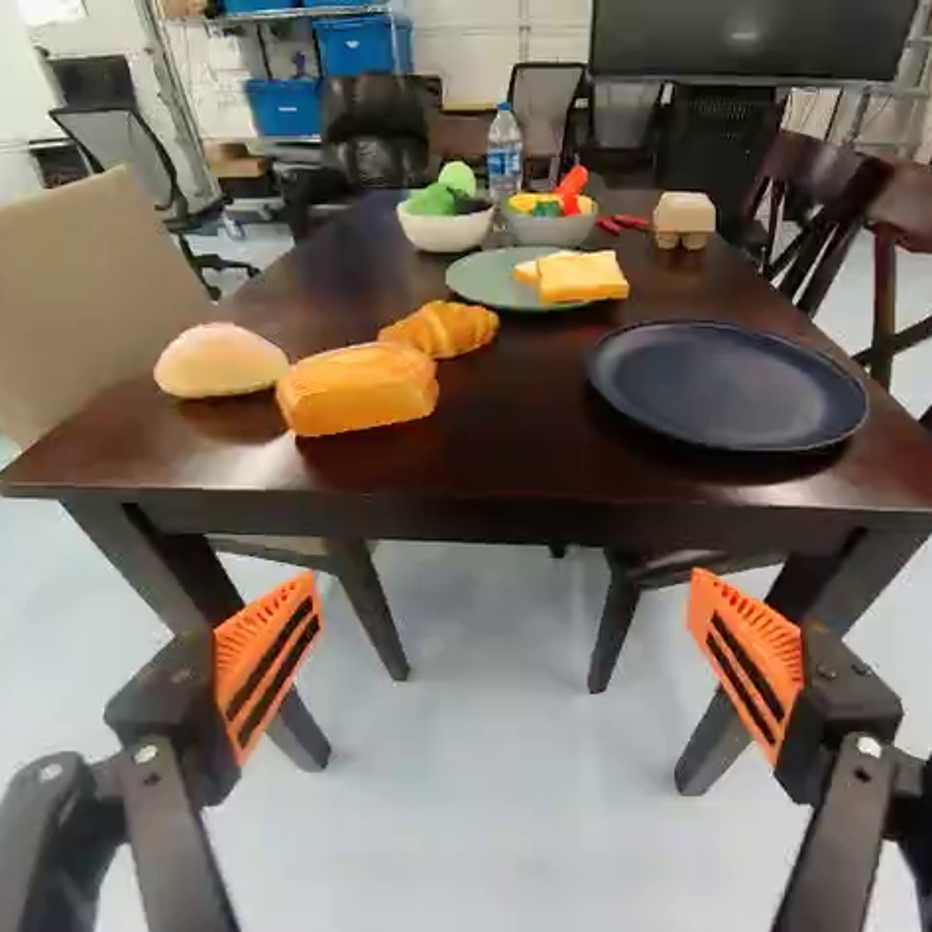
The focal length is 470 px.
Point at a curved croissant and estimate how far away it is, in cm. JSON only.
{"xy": [441, 329], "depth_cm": 49.6}
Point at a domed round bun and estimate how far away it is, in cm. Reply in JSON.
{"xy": [221, 358], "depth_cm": 41.8}
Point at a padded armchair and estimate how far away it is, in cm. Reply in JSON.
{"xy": [46, 293], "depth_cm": 66.1}
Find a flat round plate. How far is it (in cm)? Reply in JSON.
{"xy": [728, 386], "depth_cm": 45.8}
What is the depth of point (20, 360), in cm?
62.4
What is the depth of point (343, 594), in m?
1.091
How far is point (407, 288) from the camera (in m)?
0.681
